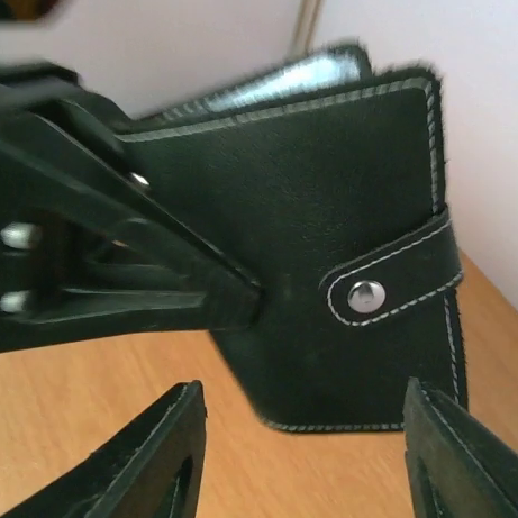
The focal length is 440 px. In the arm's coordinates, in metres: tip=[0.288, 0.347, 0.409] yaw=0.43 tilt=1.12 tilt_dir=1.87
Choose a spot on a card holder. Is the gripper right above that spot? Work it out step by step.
Card holder: pixel (316, 229)
Spot straight below the gripper: below the image
Error right in the image: about 0.001 m
Error up in the image: about 0.043 m
Image right, in the arm's axes = (cos(yaw), sin(yaw)) = (cos(0.43), sin(0.43)) = (0.909, 0.417)
Image up, in the arm's axes = (-sin(yaw), cos(yaw)) = (-0.417, 0.909)
Move = error right * image right + error up * image up = 0.001 * (0.909, 0.417) + 0.043 * (-0.417, 0.909) = (-0.017, 0.040) m
New position = tip + move = (0.288, 0.347) + (-0.017, 0.040) = (0.271, 0.387) m
Length of the move = sqrt((-0.017)^2 + 0.040^2) = 0.043 m
Lined up (within 0.02 m)? 0.043 >= 0.02, so no
